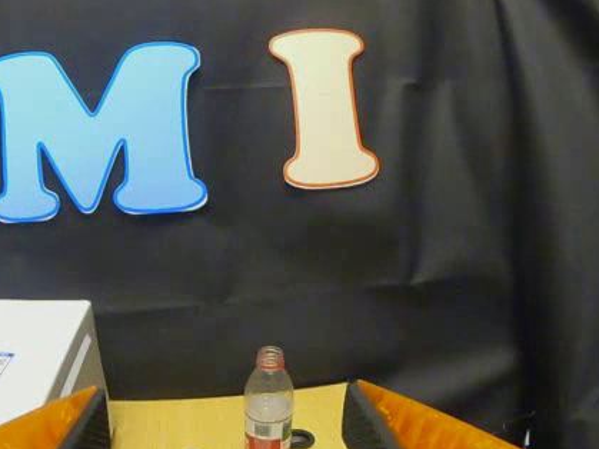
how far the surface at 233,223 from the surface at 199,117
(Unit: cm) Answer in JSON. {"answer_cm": 19.8}
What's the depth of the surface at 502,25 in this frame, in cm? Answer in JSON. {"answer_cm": 75.7}
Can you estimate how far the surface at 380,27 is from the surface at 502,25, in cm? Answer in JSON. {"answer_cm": 26.0}
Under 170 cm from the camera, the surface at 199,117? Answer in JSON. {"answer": true}
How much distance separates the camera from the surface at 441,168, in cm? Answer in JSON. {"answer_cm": 78.6}
